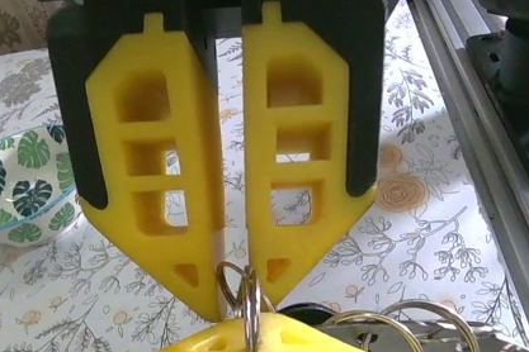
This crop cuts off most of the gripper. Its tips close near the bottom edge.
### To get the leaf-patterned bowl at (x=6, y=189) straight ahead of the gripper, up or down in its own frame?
down

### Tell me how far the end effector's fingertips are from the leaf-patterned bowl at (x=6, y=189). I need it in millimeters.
385 millimeters

